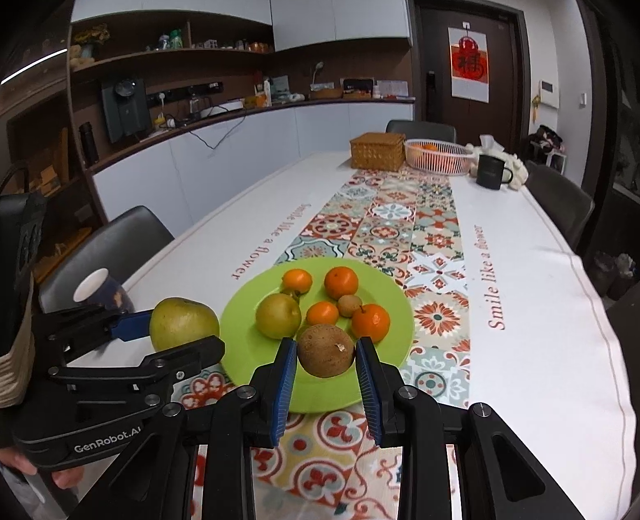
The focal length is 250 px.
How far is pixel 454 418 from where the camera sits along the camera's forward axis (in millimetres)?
60

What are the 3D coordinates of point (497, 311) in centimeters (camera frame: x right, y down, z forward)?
(22.9, 6.3, 26.5)

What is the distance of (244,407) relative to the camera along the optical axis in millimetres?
65

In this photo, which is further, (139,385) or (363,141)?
(363,141)

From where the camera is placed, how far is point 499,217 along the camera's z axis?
0.473 m

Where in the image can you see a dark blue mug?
(102,290)

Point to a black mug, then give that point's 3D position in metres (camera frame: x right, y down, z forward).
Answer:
(491,170), at (0.496, -0.270, 0.585)

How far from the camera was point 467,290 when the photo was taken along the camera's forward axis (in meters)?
0.304

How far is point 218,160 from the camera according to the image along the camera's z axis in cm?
117.0

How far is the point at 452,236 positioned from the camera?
413 millimetres

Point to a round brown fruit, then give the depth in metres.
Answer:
(325, 350), 0.111 metres

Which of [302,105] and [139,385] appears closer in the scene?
[139,385]

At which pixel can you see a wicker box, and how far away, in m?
[378, 151], 0.727 m

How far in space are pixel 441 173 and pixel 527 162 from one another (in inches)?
57.92

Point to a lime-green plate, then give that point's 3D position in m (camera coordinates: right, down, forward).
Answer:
(396, 322), at (0.082, 0.065, 0.256)

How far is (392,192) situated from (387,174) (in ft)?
0.512

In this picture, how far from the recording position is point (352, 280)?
0.960 ft

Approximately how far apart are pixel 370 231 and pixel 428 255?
0.385 feet

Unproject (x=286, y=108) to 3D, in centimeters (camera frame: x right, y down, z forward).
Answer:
(-24.6, -110.7, 160.7)

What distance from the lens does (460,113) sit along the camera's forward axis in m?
1.638

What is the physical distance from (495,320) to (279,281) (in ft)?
0.940

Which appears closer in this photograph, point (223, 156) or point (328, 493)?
point (328, 493)

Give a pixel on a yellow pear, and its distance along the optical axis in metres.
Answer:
[277,315], 0.245 metres
